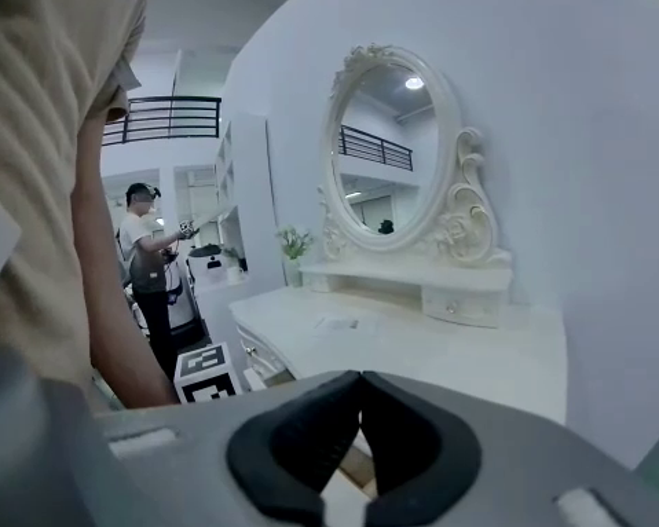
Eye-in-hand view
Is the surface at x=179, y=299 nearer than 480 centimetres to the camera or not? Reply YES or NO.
YES
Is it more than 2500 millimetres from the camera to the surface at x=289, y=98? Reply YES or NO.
NO
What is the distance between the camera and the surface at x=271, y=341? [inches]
I'd say 18.0 inches.
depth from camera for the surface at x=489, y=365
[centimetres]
Looks like 23.7 centimetres.
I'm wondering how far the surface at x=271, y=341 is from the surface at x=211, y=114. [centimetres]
It's about 408.2 centimetres.
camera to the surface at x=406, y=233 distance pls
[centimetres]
Depth: 57.1 centimetres.
